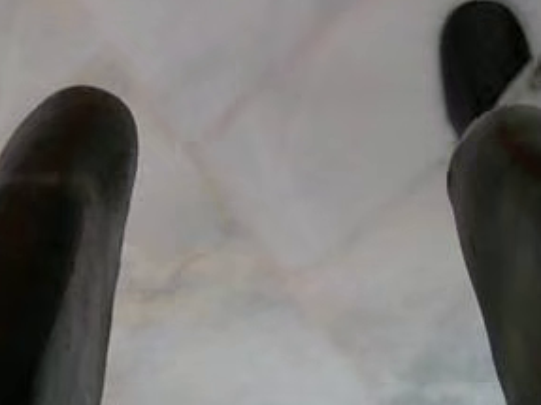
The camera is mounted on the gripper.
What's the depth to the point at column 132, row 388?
Maybe 713 millimetres.
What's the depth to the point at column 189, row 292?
Maybe 685 millimetres.
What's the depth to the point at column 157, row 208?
Maybe 669 millimetres.
